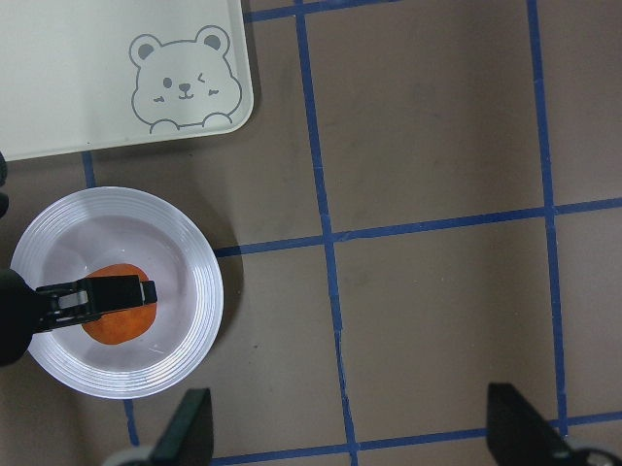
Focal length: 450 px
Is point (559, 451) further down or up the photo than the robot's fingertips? down
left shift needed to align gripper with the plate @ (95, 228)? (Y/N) Y
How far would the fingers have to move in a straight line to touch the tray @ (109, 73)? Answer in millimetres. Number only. 441
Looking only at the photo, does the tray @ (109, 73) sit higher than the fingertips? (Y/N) Y
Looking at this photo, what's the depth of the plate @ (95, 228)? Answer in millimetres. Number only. 464
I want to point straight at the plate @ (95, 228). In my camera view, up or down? up
